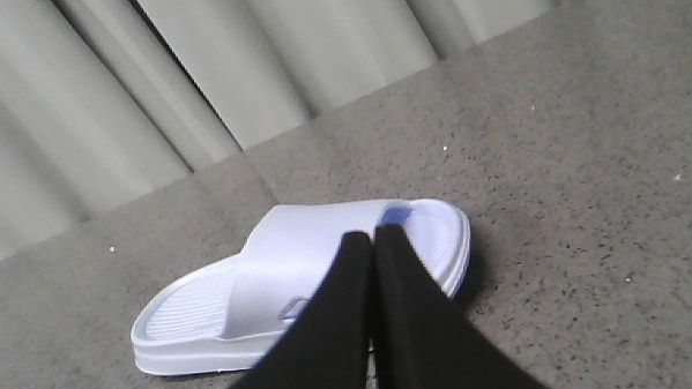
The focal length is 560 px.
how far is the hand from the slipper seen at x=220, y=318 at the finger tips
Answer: approx. 25.1 cm
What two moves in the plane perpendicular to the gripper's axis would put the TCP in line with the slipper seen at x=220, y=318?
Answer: left by 8.9 cm and down by 15.7 cm
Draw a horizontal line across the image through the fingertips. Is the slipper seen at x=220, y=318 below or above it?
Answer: below
